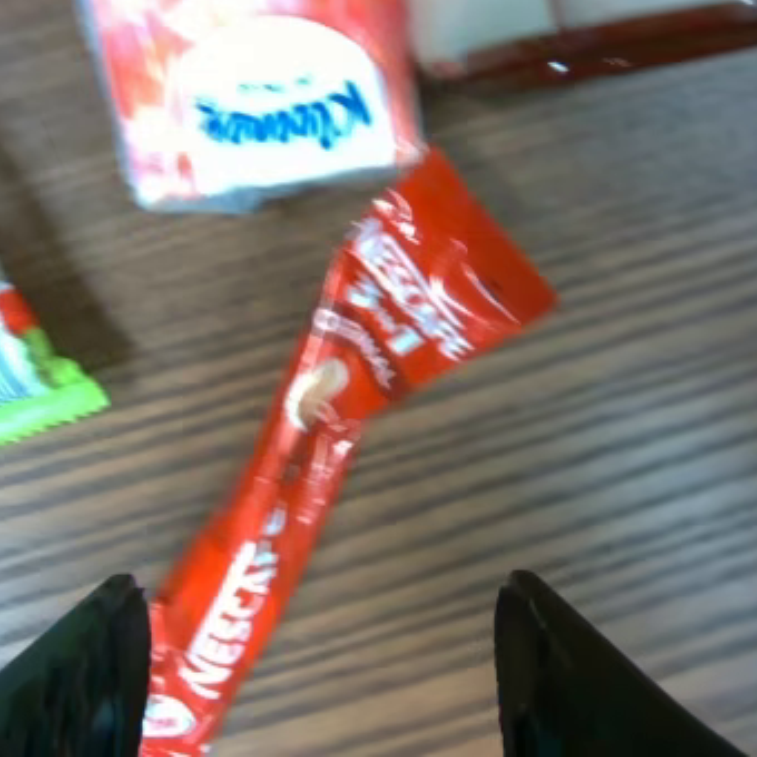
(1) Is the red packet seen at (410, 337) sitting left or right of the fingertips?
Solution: Right
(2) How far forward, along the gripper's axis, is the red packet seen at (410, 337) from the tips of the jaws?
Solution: 0.061 meters
